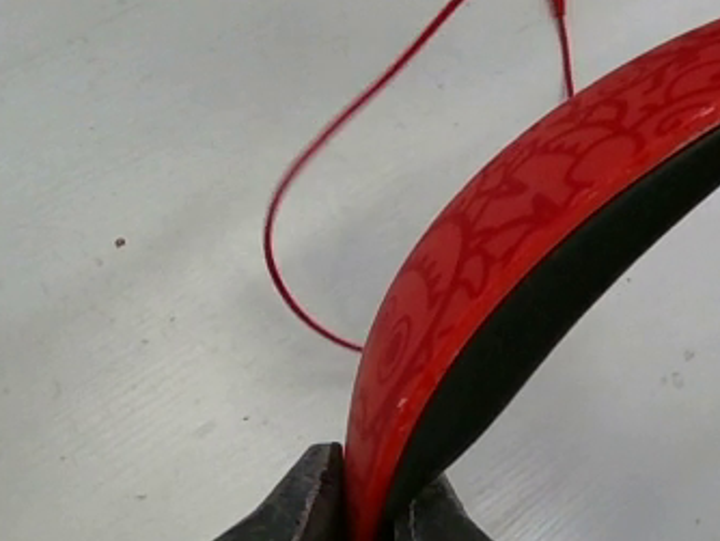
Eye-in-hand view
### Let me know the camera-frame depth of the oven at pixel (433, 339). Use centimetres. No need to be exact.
I can't tell, because I don't see any oven.

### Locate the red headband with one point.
(593, 149)

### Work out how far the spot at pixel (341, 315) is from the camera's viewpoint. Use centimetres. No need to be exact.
38 cm.

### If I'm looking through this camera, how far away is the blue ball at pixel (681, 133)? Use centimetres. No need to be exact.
There isn't a blue ball in this view.

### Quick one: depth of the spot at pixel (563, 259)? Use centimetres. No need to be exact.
10 cm.

